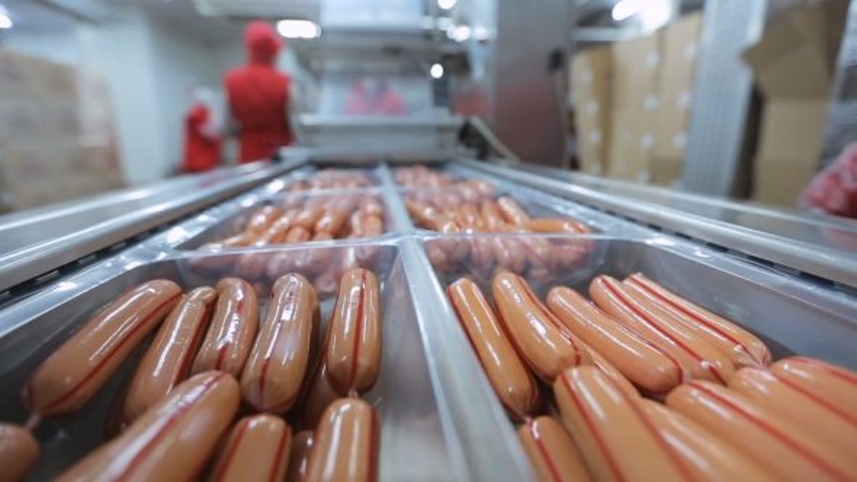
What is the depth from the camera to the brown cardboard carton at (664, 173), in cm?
305.1
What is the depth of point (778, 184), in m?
2.27
